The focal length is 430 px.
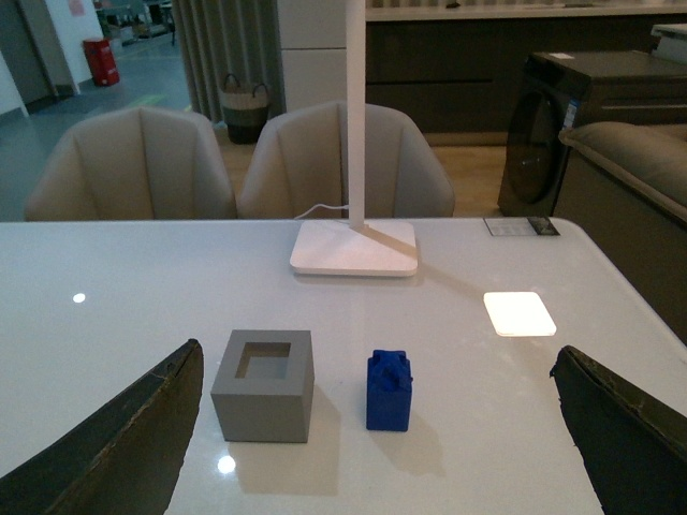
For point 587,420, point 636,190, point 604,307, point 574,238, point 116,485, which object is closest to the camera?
point 116,485

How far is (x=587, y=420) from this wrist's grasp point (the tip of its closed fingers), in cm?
4.6

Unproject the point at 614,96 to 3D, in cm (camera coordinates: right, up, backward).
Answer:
(98.6, 60.8, -154.2)

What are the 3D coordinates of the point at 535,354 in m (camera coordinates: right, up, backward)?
(0.253, -0.122, -0.562)

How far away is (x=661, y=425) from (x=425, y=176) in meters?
0.90

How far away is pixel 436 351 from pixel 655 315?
343 mm

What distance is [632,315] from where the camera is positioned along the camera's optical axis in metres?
0.62

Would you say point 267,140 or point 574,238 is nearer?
point 574,238

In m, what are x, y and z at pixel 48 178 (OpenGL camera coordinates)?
(-0.648, 0.185, -0.929)

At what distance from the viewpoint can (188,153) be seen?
98.3 centimetres

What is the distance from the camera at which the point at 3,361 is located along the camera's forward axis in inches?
22.08

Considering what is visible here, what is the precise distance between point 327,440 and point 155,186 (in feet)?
2.64

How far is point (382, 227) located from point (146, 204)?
60.2cm

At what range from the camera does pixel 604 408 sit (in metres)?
0.08

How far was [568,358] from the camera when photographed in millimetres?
95

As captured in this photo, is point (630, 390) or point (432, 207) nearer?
point (630, 390)

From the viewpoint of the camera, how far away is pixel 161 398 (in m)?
0.08

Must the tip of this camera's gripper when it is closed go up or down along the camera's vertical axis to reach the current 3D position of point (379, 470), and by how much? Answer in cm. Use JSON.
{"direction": "down", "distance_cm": 18.7}

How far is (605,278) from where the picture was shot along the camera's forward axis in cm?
70.2

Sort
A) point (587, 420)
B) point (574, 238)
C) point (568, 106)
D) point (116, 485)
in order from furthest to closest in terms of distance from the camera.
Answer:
point (568, 106)
point (574, 238)
point (587, 420)
point (116, 485)

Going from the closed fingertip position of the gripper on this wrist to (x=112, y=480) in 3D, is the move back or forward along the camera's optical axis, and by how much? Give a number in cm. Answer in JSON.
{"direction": "back", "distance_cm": 3.4}

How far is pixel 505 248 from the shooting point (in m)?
0.78

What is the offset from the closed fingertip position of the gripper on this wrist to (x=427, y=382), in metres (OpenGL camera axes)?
(0.094, -0.123, -0.419)

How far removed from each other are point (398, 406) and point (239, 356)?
0.17 meters

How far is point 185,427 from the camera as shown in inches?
3.53

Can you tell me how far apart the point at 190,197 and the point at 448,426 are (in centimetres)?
79.1

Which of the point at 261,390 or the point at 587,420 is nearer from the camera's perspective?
the point at 587,420
